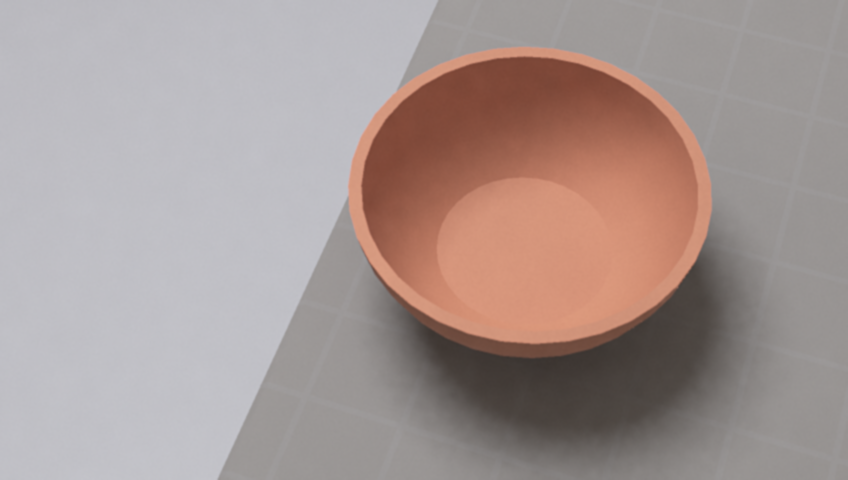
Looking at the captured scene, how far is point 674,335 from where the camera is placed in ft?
1.129

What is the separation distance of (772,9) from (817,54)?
1.9cm

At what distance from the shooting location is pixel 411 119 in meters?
0.351

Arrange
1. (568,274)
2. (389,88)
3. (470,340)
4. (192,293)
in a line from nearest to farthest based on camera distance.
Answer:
1. (470,340)
2. (568,274)
3. (192,293)
4. (389,88)

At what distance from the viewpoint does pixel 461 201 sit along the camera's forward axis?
361 millimetres

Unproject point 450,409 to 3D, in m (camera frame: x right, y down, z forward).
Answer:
(0.006, 0.039, 0.334)

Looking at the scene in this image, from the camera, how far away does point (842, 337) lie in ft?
1.125

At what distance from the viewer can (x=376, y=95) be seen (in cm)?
154.5

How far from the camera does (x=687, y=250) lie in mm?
321

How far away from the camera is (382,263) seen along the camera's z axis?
32.0cm

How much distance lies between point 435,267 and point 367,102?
3.940 feet

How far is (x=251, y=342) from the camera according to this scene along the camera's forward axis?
4.531ft

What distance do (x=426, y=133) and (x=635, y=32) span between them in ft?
0.251

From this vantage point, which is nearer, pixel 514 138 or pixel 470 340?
pixel 470 340

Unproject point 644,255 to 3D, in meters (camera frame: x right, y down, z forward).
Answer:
(0.053, 0.004, 0.345)

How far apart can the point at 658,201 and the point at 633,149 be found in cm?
1.5

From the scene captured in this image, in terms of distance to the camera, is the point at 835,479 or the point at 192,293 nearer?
the point at 835,479
